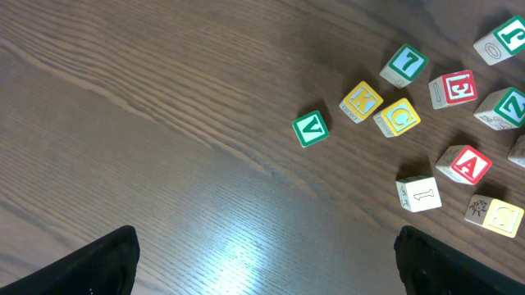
A mislabeled point sits on the green-lettered cube located at (310, 128) although it was supposed to mark the pale block located at (418, 191). Is the mistake an offset to the right or left?
=> Left.
If I put my fingers on the left side of the green-lettered cube located at (310, 128), from the camera's view, are they between the green-lettered cube located at (310, 128) and the pale block located at (418, 191)?
=> No.
Sorting the green-lettered cube located at (310, 128) and the pale block located at (418, 191) by pixel row counted from the top, largest first, which ends up first in the list: the pale block located at (418, 191) or the green-lettered cube located at (310, 128)?
=> The pale block.
